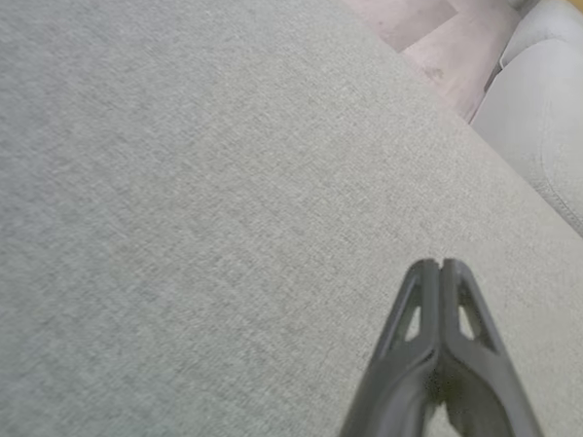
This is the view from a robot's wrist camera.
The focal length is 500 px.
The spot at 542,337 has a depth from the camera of 26cm.
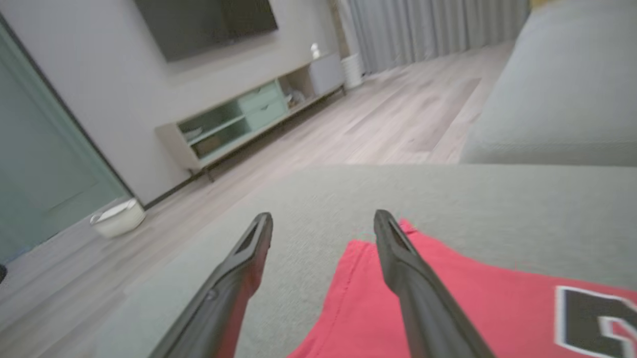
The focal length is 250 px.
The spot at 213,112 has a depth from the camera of 226cm.
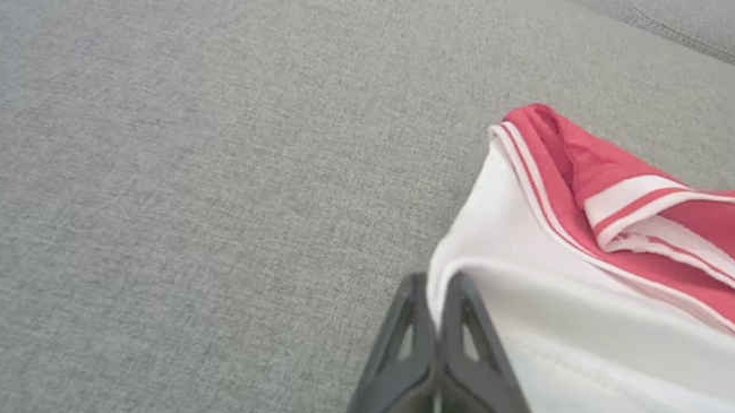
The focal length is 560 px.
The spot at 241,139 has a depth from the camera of 20cm.
